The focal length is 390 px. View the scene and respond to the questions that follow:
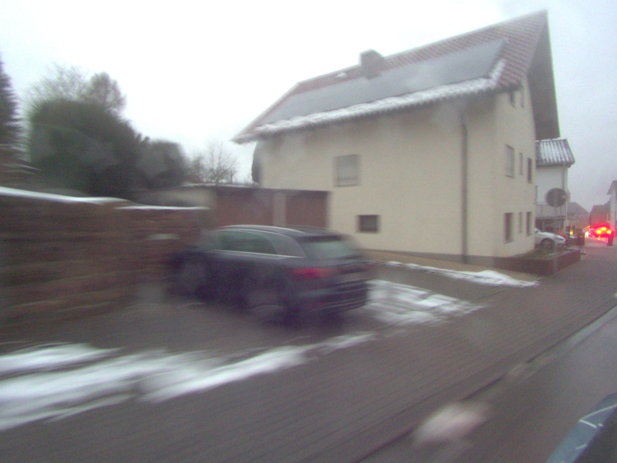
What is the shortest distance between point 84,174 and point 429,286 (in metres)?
8.27

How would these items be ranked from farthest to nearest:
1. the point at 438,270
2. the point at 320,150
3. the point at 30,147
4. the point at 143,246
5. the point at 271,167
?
the point at 271,167 > the point at 320,150 > the point at 438,270 > the point at 143,246 > the point at 30,147

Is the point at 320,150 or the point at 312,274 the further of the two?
the point at 320,150

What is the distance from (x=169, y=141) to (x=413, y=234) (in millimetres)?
11034

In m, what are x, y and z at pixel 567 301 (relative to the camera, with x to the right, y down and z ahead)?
(5.29, 1.38, 8.44)

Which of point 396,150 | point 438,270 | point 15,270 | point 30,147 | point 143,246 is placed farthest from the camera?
point 396,150

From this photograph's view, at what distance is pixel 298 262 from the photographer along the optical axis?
5450 mm

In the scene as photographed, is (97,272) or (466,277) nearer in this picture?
(97,272)

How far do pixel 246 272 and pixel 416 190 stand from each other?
10987mm

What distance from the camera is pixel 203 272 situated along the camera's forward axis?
6.78 meters

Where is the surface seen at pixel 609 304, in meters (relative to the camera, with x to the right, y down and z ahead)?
(6.05, 1.41, 8.37)

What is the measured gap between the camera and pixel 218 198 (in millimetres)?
10565

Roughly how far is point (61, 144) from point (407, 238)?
40.5 ft

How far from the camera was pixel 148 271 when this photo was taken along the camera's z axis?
29.4ft

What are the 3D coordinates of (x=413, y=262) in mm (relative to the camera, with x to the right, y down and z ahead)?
(3479, 1010, 13346)

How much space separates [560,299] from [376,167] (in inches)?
358

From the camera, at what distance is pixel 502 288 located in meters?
9.75

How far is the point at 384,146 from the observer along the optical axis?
1621 centimetres

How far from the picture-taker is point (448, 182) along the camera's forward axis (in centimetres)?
1477

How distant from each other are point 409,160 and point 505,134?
11.1ft

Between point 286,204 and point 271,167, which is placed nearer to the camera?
point 286,204

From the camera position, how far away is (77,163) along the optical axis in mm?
7828

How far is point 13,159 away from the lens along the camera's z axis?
29.1ft
